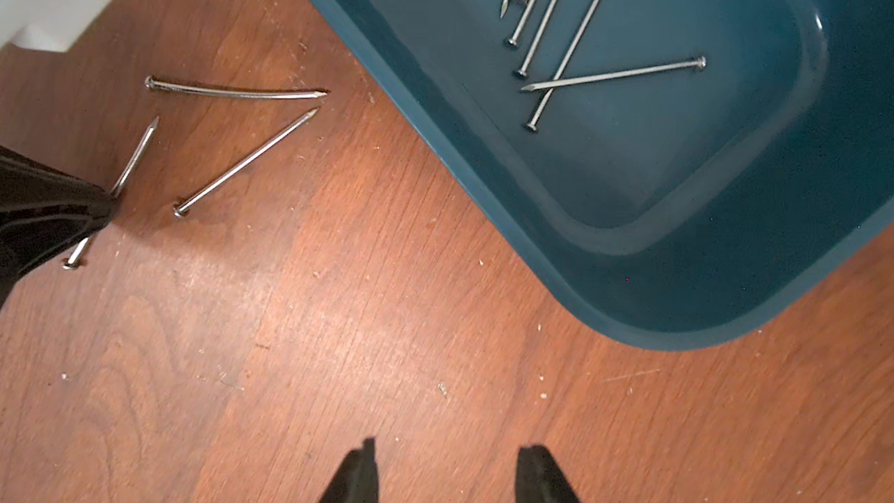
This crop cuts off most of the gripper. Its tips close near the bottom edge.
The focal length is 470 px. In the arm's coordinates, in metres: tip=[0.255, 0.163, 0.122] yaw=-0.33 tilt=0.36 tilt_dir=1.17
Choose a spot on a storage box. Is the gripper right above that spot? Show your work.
Storage box: at (780, 205)
Going straight down, the gripper lands at: (454, 311)
Gap right in the image ≈ 0.114 m
Gap up in the image ≈ 0.047 m
Image right, in the arm's axes = (cos(yaw), sin(yaw)) = (cos(-0.33), sin(-0.33)) = (0.946, -0.324)
Image up, in the arm's axes = (-sin(yaw), cos(yaw)) = (0.324, 0.946)
Move = gap right × image right + gap up × image up = 0.114 × (0.946, -0.324) + 0.047 × (0.324, 0.946) = (0.123, 0.008) m
New position = tip + move = (0.255, 0.163) + (0.123, 0.008) = (0.378, 0.171) m
Length of the move = √(0.123² + 0.008²) = 0.123 m
Lined up (within 0.02 m)? 0.123 ≥ 0.02, so no
